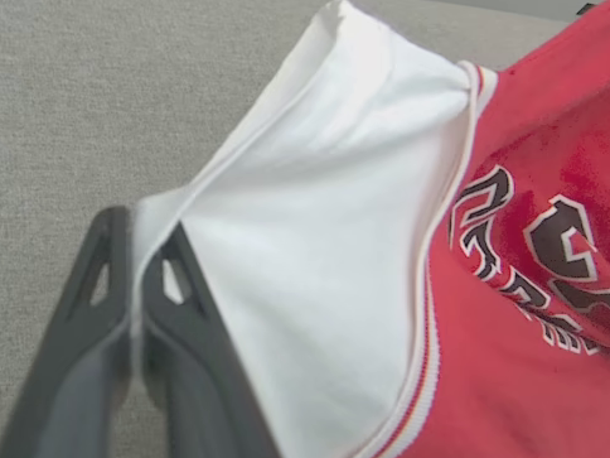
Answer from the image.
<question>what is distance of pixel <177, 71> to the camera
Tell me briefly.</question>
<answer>Pixel <177, 71> appears at a camera distance of 36.7 cm.</answer>
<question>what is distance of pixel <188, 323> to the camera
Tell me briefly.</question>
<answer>Pixel <188, 323> appears at a camera distance of 7.8 cm.</answer>
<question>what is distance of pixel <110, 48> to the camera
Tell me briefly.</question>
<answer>Pixel <110, 48> appears at a camera distance of 35.2 cm.</answer>
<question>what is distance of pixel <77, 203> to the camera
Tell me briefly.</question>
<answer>Pixel <77, 203> appears at a camera distance of 28.3 cm.</answer>
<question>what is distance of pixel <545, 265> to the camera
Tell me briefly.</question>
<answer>Pixel <545, 265> appears at a camera distance of 37.1 cm.</answer>
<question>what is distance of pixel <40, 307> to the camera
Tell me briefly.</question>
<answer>Pixel <40, 307> appears at a camera distance of 25.0 cm.</answer>
